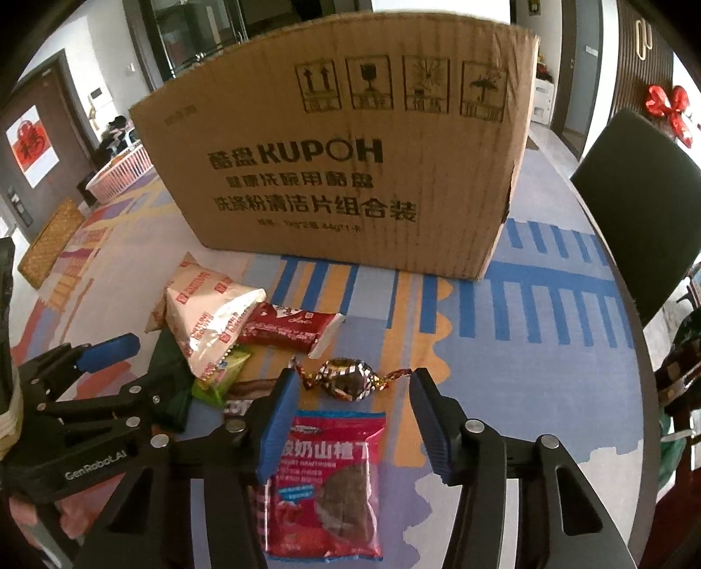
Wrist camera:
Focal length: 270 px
<question>How far off is the spot at pixel [578, 257] from whoever took this picture, in cm? Tell me briefly.</question>
<answer>It's roughly 16.7 cm from the lens.</answer>
<question>distance from camera to the spot at pixel [536, 454], in cm? Tell me briefly.</question>
<answer>It's 5.9 cm away.</answer>
<question>Work out how far the spot at pixel [405, 216] is from the camera's viewpoint. Answer in cm. Tell me briefly.</question>
<answer>About 13.4 cm.</answer>
<question>Measure the straight-line distance from the spot at pixel [404, 268] to the spot at pixel [405, 216]. Answer in cm. Tell me briefly.</question>
<answer>Just about 4.5 cm.</answer>
<question>If I'm looking through this camera, how far away is the spot at pixel [171, 421], in cm? Tell me briefly.</question>
<answer>Depth: 12.7 cm.</answer>
<question>Work out how far the spot at pixel [171, 421] is from the spot at pixel [536, 454]. Answer in cm. Tell me briefly.</question>
<answer>Just about 18.4 cm.</answer>
<question>Determine whether the spot at pixel [228, 280] is located at a distance greater than 8 cm from the camera. Reply YES or NO.</question>
<answer>YES</answer>
<question>Along the viewing direction, how far away is the spot at pixel [404, 268], in cm? Tell me briefly.</question>
<answer>I'd estimate 17.3 cm.</answer>
